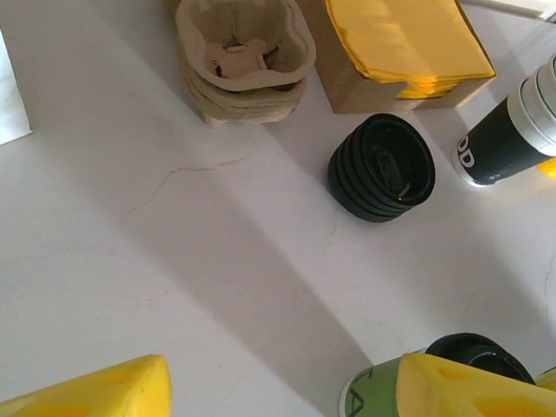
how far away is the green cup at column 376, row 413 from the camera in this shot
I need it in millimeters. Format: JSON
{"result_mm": 270}
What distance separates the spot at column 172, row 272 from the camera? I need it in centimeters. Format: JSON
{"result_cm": 32.3}
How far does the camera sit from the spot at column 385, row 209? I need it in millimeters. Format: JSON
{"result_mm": 371}
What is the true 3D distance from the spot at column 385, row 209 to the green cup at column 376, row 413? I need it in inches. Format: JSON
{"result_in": 6.8}
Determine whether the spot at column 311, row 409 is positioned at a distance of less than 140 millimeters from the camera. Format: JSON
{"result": false}
